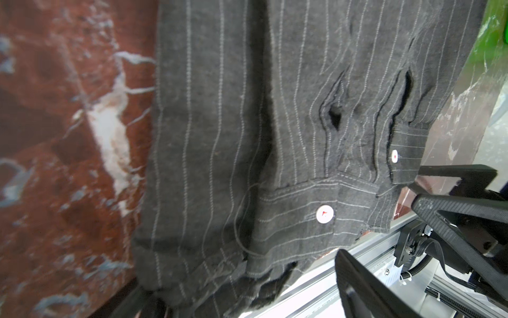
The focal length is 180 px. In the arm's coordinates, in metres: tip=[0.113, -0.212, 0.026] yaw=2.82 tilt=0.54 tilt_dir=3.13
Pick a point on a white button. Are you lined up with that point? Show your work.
White button: pixel (325, 211)
Spot straight below the gripper: (251, 261)
Offset right in the image ≈ 0.046 m
Offset up in the image ≈ 0.017 m
Image right, in the arm's axes = (cos(yaw), sin(yaw)) = (cos(2.82), sin(2.82)) = (-0.949, 0.316)
Image up, in the arm's axes = (-sin(yaw), cos(yaw)) = (-0.316, -0.949)
Move = offset right × image right + offset up × image up = 0.046 × (-0.949, 0.316) + 0.017 × (-0.316, -0.949) = (-0.049, -0.002) m
New position = tip + move = (0.113, -0.212) + (-0.049, -0.002) = (0.064, -0.214) m
Distance to move = √((-0.049)² + (-0.002)²) = 0.049 m
Lined up (within 0.02 m)? 0.049 ≥ 0.02, so no
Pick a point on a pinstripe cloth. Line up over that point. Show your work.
Pinstripe cloth: pixel (297, 88)
Spot straight below the gripper: (251, 261)
Offset right in the image ≈ 0.024 m
Offset up in the image ≈ 0.081 m
Image right, in the arm's axes = (cos(yaw), sin(yaw)) = (cos(2.82), sin(2.82)) = (-0.949, 0.316)
Image up, in the arm's axes = (-sin(yaw), cos(yaw)) = (-0.316, -0.949)
Move = offset right × image right + offset up × image up = 0.024 × (-0.949, 0.316) + 0.081 × (-0.316, -0.949) = (-0.048, -0.069) m
New position = tip + move = (0.113, -0.212) + (-0.048, -0.069) = (0.065, -0.281) m
Distance to move = √((-0.048)² + (-0.069)²) = 0.084 m
Lined up to begin with (within 0.02 m)? 0.084 ≥ 0.02, so no
